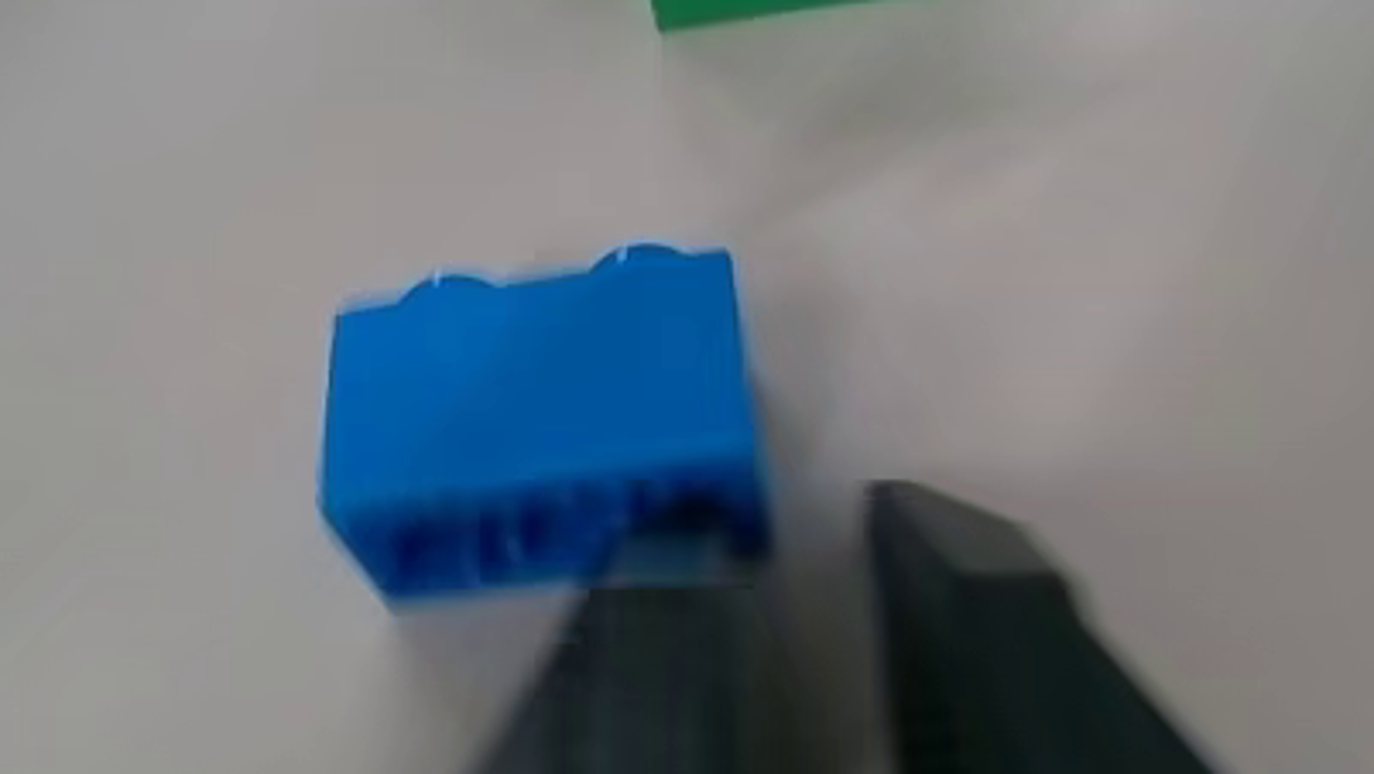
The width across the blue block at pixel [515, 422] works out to 3.0 centimeters.
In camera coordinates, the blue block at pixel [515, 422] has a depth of 9.6 centimeters.
